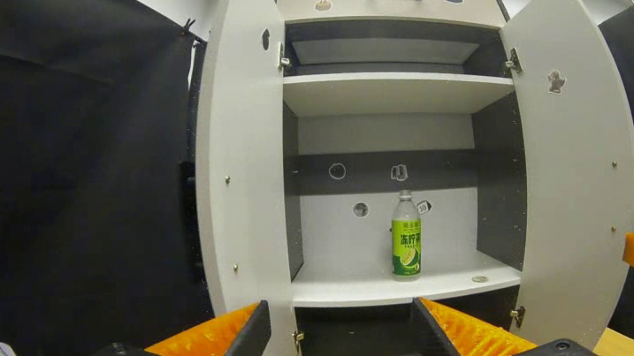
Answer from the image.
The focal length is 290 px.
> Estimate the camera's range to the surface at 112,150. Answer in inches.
27.0
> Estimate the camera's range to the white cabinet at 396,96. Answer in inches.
21.8
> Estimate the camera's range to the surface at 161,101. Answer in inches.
34.0
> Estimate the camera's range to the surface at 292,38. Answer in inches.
20.9
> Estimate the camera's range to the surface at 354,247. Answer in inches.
28.1
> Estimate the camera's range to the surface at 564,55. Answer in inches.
10.3
